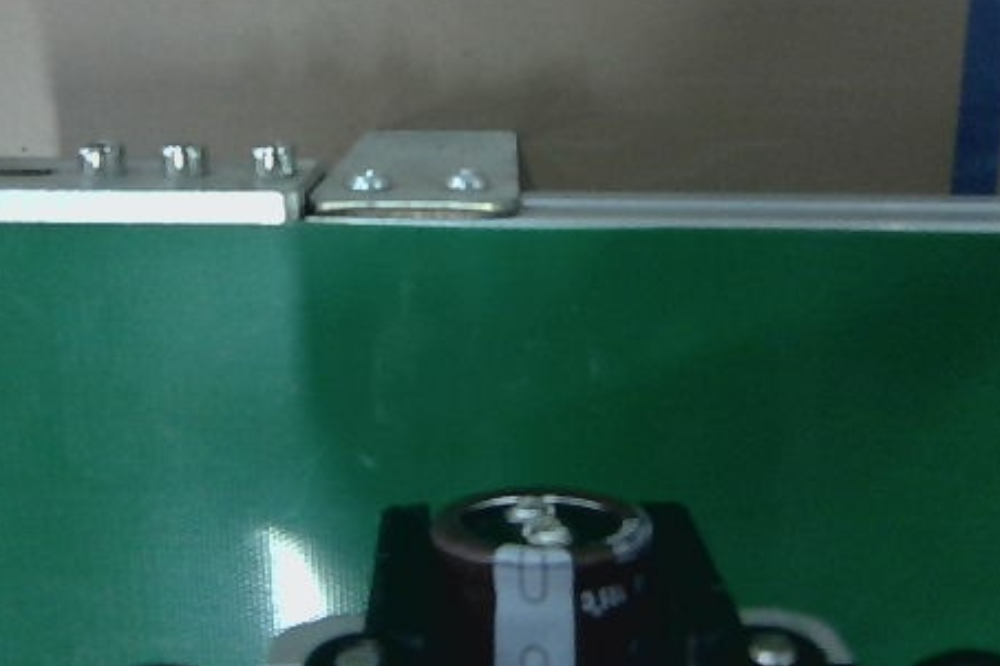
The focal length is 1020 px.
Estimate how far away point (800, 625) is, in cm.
12.3
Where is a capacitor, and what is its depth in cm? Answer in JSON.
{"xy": [541, 600], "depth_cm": 12.5}
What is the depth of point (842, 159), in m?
0.222
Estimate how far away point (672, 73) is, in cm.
22.0
